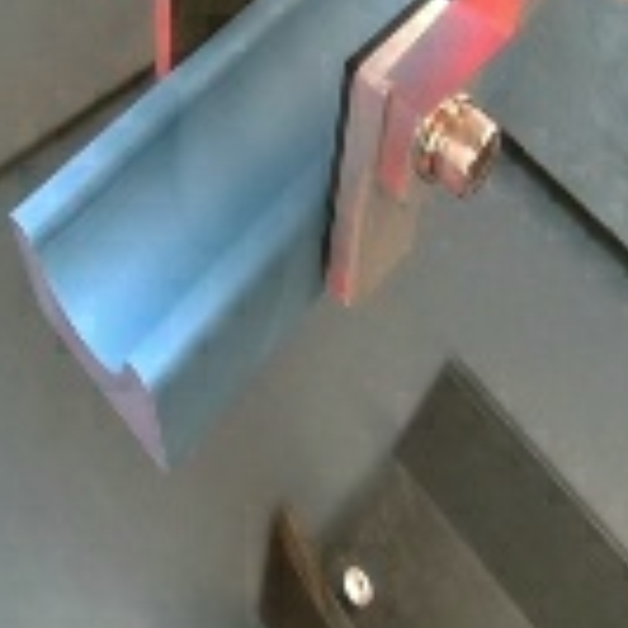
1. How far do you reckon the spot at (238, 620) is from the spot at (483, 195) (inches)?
8.3 in
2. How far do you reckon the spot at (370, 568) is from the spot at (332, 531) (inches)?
0.7 in
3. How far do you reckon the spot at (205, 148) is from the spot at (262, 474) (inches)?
7.3 in
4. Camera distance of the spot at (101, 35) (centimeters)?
37.8 cm
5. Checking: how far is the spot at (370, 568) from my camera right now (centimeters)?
29.5 cm
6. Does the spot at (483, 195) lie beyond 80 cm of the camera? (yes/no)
no
